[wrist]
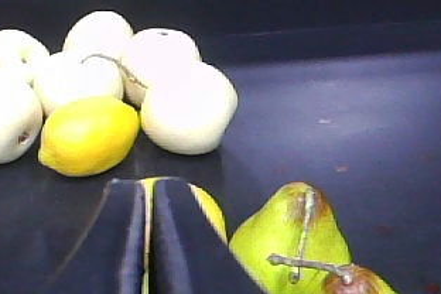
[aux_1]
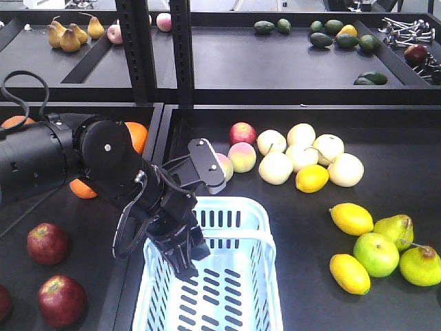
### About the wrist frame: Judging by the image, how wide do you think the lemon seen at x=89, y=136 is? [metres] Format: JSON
{"result_m": 0.083}

